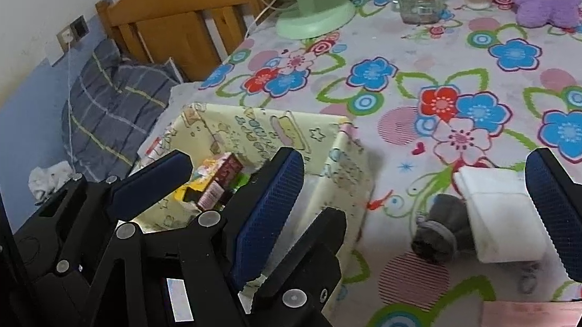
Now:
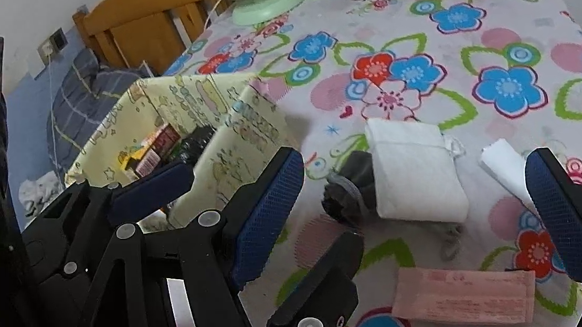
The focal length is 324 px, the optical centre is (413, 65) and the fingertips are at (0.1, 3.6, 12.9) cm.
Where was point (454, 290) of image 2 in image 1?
[533, 320]
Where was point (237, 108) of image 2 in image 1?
[335, 157]
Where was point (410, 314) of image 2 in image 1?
out of view
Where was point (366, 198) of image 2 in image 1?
[459, 243]
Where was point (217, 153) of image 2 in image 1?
[320, 206]
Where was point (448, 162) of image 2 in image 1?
[529, 207]
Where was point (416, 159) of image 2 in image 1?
[507, 207]
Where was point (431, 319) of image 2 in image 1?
out of view
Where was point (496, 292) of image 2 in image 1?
[567, 319]
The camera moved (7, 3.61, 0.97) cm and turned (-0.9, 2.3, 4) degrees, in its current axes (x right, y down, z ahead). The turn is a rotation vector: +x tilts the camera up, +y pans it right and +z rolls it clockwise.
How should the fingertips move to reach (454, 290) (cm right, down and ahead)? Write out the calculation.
In image 1: (533, 320)
Lens distortion: too large to triangulate
Depth: about 17.2 cm
Right of the camera: about 2.6 cm
Down from the camera: about 14.6 cm
From the fingertips = (right, down, depth) - fingertips = (2.6, 14.6, 17.2) - (0.1, 3.6, 12.9) = (2.5, 11.0, 4.3) cm
If I closed now, would that point be between the fingertips? no
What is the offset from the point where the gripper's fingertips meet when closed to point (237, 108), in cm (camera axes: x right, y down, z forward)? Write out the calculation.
In image 1: (335, 157)
Lens distortion: too large to triangulate
Depth: about 21.7 cm
Right of the camera: about -13.2 cm
Down from the camera: about 3.2 cm
From the fingertips = (right, down, depth) - fingertips = (-13.2, 3.2, 21.7) - (0.1, 3.6, 12.9) = (-13.3, -0.4, 8.8) cm
If I closed now, would that point be between the fingertips? no
